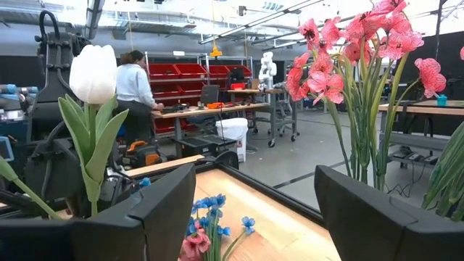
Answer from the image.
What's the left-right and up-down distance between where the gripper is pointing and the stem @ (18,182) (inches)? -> 8.5 to the left / 2.7 down
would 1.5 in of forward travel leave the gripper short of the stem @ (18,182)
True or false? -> true
